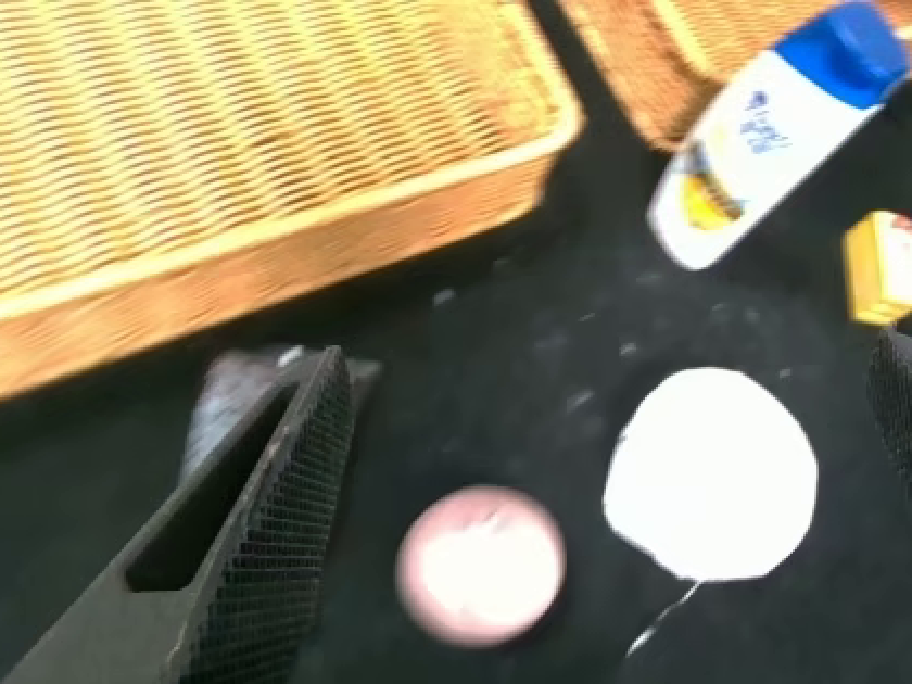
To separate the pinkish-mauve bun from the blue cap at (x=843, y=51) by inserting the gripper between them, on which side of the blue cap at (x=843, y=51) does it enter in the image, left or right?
Left.

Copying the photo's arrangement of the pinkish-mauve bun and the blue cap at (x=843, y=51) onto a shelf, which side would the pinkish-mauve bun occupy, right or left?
Left.

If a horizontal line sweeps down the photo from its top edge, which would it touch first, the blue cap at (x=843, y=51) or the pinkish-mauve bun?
The blue cap.

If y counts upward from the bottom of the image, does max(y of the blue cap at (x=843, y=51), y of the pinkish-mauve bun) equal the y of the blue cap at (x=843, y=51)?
Yes.

